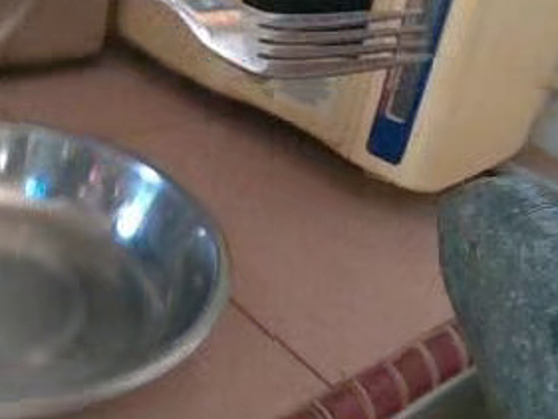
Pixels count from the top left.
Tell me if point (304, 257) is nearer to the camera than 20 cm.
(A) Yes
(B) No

(B) No

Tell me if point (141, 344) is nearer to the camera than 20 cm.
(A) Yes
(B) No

(B) No

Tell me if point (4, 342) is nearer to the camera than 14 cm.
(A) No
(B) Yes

(A) No

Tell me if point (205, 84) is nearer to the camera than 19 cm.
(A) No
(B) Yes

(A) No

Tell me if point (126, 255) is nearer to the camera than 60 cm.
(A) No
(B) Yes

(B) Yes

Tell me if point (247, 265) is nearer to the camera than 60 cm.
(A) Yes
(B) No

(A) Yes

